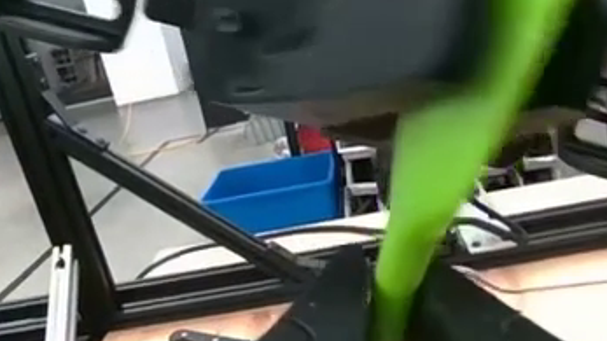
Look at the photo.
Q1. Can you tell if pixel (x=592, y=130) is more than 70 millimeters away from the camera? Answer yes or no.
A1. yes

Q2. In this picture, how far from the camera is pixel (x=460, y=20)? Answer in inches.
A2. 2.4 inches

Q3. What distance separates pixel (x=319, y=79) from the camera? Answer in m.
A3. 0.085 meters

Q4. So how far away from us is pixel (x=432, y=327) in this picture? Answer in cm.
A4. 7.5 centimeters

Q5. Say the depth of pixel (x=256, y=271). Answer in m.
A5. 0.634 meters

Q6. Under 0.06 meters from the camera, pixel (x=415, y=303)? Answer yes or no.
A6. no

